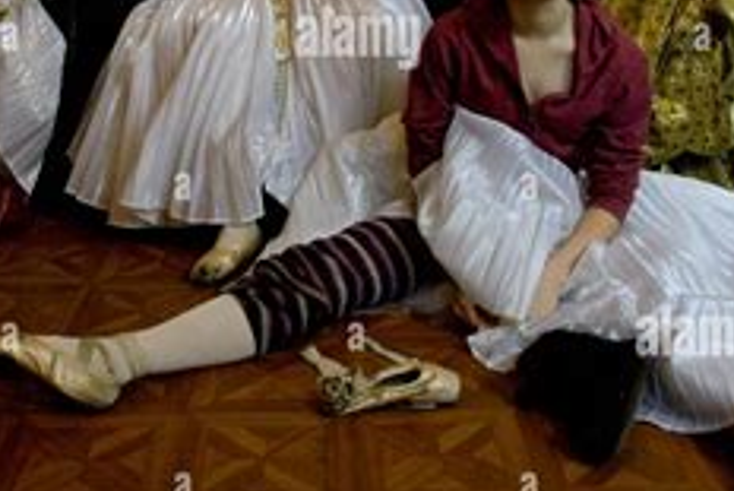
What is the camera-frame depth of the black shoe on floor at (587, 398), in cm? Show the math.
Edge pixels: (585, 332), (586, 463)
Physical span parallel to the image plane ≈ 23.7 cm
Apparent span = √((586 - 585)² + (463 - 332)²) = 131 px
Focal length ≈ 1190 px
Distance = focal length · physical span / apparent span = 1190 · 23.7 / 131 = 215.3 cm
